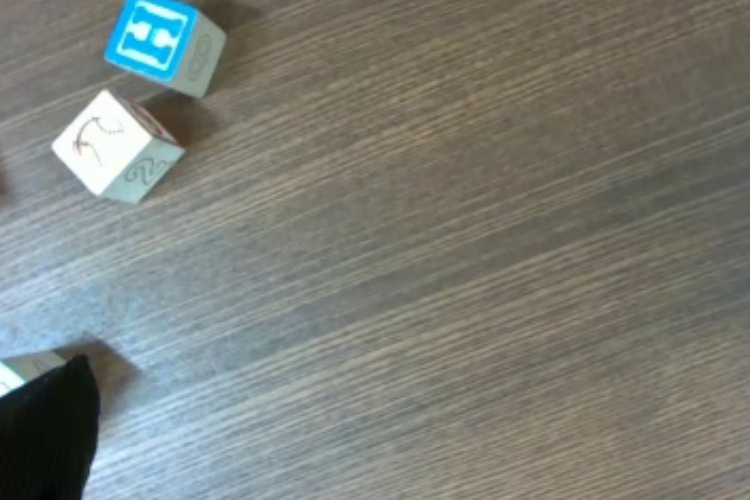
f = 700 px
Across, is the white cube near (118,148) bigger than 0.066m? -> no
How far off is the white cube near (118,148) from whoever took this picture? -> That's 0.259m.
